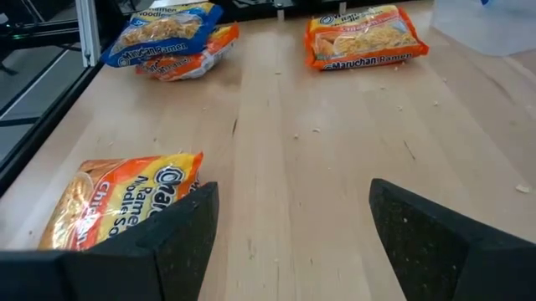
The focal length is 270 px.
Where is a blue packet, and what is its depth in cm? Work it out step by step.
Location: (170, 29)
Edge pixels: (115, 41), (215, 23)
Span in pixels = √((215 - 115)² + (41 - 23)²) = 102 px
Actual span ≈ 12.9 cm
Distance from the camera = focal length × actual span / span in pixels = 270 × 12.9 / 102 = 34.1 cm
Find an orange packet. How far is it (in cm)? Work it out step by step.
Location: (170, 67)
Edge pixels: (153, 77), (237, 39)
Span in pixels = √((237 - 153)² + (77 - 39)²) = 92 px
Actual span ≈ 12.7 cm
Distance from the camera = focal length × actual span / span in pixels = 270 × 12.7 / 92 = 37.3 cm
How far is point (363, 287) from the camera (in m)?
0.17
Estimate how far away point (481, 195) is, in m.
0.21
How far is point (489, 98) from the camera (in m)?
0.28
